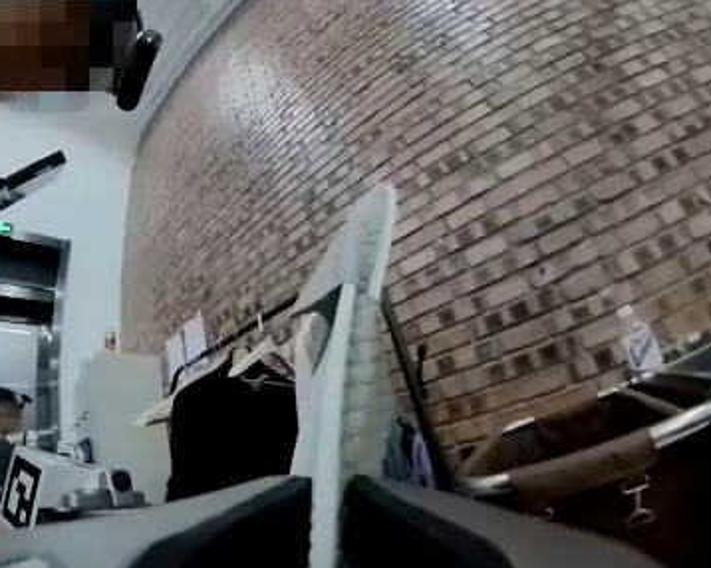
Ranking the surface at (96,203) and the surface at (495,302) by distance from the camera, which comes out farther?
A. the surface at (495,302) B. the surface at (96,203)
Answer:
B
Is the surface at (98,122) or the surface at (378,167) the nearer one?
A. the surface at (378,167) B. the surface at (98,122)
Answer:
A
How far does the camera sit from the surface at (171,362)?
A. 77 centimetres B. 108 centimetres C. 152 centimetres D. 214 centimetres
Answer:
C
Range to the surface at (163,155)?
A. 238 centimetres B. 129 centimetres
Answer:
A
